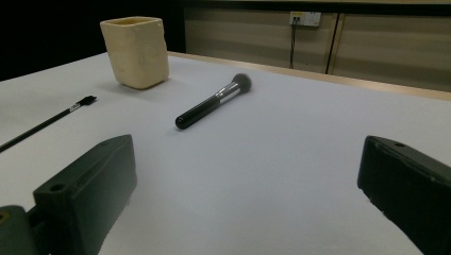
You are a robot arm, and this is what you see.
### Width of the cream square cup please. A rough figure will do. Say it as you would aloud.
four inches

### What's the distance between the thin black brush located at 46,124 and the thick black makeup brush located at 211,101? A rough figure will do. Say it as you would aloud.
nine inches

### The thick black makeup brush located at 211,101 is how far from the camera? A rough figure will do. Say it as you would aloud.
thirteen inches

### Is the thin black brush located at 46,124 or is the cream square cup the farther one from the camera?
the cream square cup

